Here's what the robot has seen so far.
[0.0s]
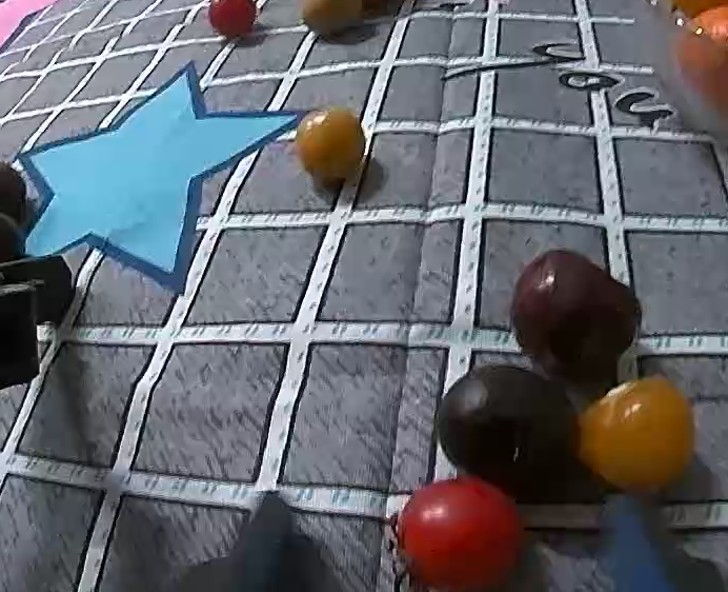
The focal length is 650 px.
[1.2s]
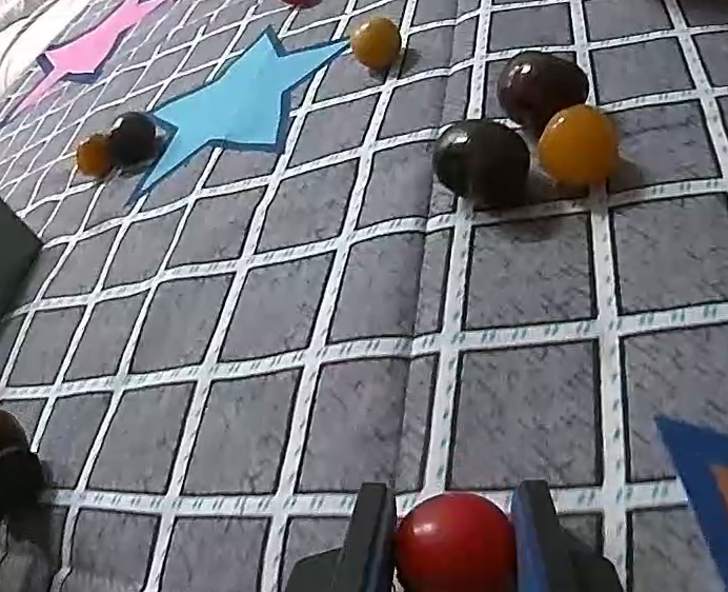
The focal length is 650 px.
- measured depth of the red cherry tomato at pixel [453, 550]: 104 millimetres
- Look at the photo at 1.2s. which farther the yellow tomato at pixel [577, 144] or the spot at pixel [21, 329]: the spot at pixel [21, 329]
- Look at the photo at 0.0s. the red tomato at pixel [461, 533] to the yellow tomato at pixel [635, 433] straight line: 38 millimetres
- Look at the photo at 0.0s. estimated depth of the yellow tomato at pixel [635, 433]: 112 millimetres
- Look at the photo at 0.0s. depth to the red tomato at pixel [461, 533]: 105 millimetres
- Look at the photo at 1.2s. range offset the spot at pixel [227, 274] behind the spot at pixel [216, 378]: 29 millimetres
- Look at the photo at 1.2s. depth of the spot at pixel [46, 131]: 431 millimetres
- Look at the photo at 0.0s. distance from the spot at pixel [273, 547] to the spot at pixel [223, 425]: 49 millimetres
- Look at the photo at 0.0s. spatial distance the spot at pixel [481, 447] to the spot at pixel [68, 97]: 268 millimetres
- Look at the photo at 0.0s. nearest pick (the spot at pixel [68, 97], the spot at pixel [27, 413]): the spot at pixel [27, 413]
